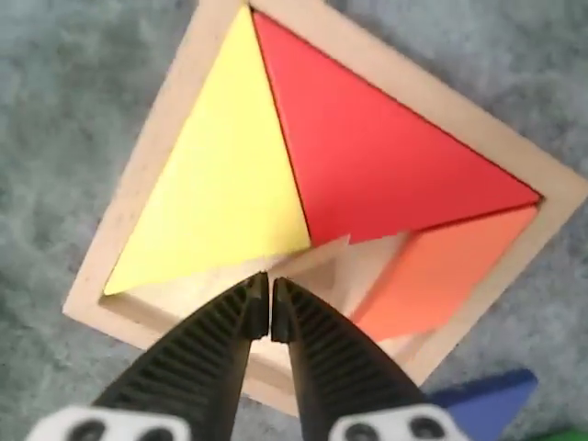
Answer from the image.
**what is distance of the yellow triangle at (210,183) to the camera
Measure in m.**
roughly 0.124 meters

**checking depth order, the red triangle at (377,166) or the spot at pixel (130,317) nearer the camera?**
the red triangle at (377,166)

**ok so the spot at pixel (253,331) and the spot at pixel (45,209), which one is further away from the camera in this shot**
the spot at pixel (45,209)

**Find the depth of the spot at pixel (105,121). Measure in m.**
roughly 0.129 meters

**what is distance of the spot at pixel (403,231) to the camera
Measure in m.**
roughly 0.130 meters

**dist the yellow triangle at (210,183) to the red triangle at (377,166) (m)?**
roughly 0.049 meters

